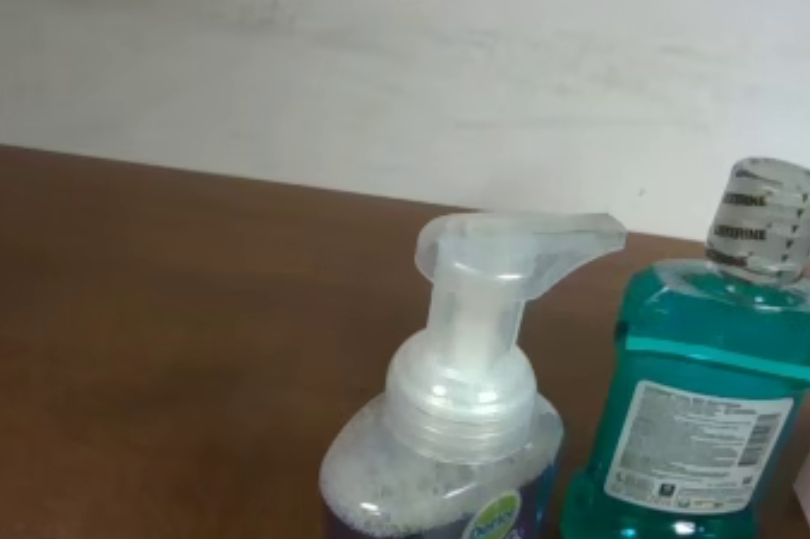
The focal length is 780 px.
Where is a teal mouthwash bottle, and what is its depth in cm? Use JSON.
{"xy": [729, 329], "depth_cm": 25.6}
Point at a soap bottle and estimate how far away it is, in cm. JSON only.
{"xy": [442, 456], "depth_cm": 20.5}
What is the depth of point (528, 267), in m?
0.190
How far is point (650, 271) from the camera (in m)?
0.269
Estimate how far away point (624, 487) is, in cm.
29.9
